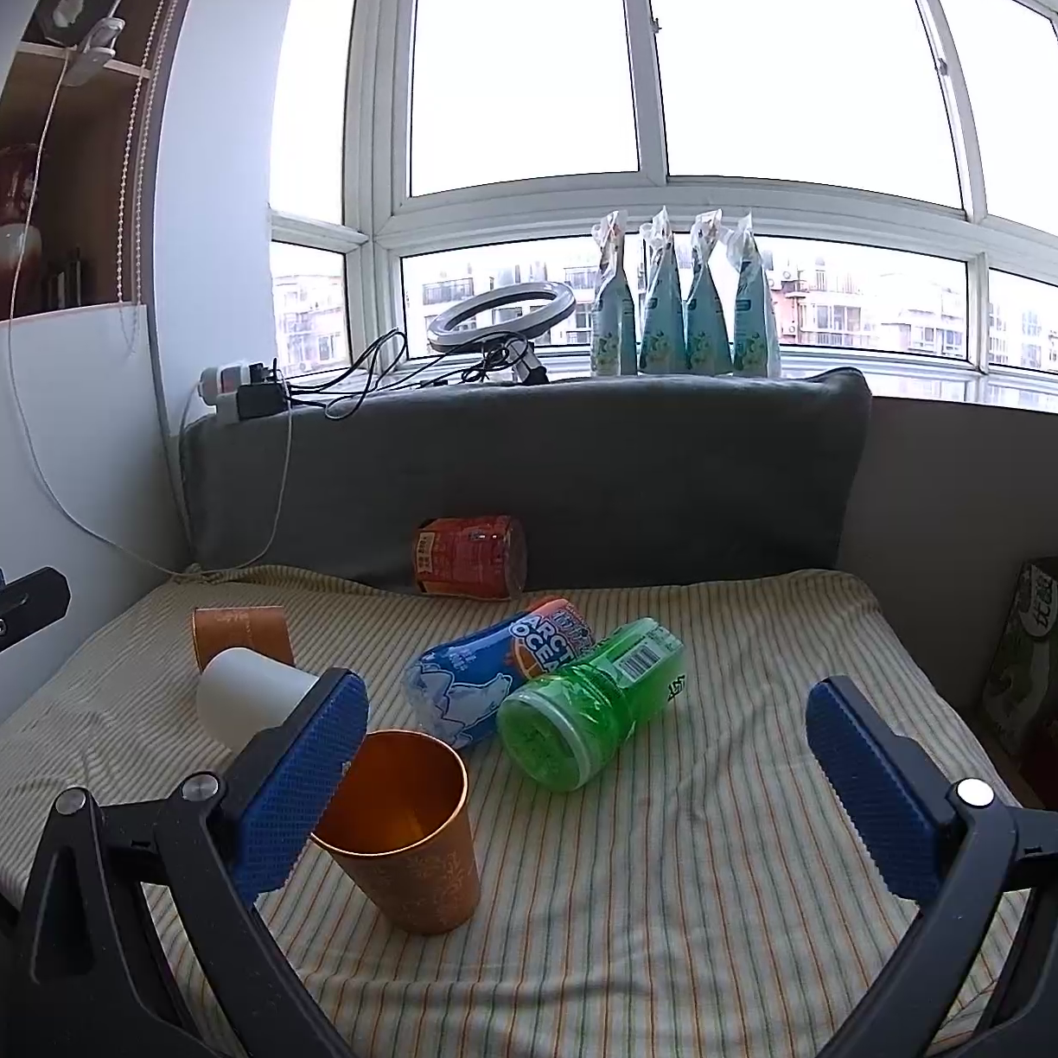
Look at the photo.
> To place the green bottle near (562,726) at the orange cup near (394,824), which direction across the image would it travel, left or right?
left
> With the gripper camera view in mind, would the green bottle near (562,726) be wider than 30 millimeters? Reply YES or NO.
YES
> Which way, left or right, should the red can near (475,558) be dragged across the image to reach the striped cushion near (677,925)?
right
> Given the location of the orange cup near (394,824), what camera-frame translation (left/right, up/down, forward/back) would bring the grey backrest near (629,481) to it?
left: 139 millimeters, down: 190 millimeters, back: 304 millimeters
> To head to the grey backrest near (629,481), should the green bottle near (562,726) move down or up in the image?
up
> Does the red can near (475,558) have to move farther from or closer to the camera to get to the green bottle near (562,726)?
closer
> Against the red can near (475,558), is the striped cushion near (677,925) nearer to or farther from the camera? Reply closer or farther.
closer
